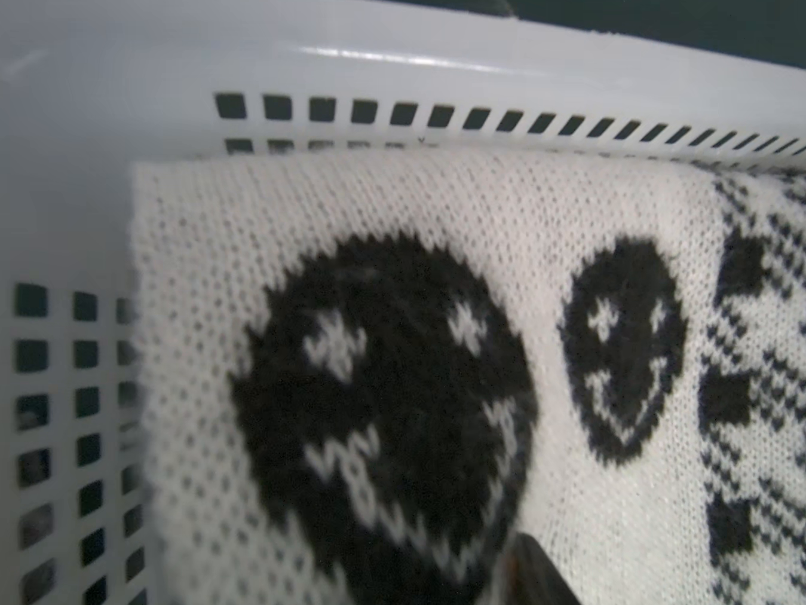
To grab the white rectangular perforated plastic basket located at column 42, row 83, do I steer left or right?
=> left
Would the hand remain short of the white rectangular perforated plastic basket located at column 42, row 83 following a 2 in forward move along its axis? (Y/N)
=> N
